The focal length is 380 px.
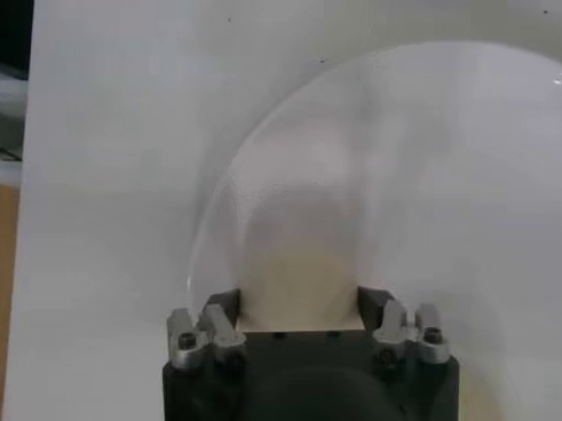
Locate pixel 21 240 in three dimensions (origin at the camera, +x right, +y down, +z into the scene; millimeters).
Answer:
(-180, 21, 263)

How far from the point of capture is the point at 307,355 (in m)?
0.153

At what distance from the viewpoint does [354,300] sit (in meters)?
0.248

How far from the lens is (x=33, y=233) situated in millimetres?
263

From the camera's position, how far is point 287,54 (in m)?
0.259

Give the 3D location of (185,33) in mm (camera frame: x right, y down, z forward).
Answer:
(-65, -122, 262)

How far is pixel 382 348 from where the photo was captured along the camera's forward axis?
0.150 meters

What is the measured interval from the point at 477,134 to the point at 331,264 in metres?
0.128

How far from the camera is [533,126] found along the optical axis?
238 millimetres

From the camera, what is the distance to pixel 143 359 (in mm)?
257

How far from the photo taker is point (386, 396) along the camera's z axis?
0.123 m

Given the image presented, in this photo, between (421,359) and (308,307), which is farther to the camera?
(308,307)

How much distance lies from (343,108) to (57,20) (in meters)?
0.209

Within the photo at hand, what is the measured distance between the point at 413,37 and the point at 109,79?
0.211 m

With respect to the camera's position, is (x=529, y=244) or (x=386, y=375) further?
(x=529, y=244)

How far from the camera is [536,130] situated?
23.8 centimetres

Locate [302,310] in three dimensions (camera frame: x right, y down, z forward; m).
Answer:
(0.014, 0.066, 0.248)

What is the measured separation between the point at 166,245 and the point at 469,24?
256 mm

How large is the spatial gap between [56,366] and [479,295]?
0.956 feet

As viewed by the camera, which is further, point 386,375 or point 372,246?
point 372,246

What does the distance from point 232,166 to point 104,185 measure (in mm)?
97
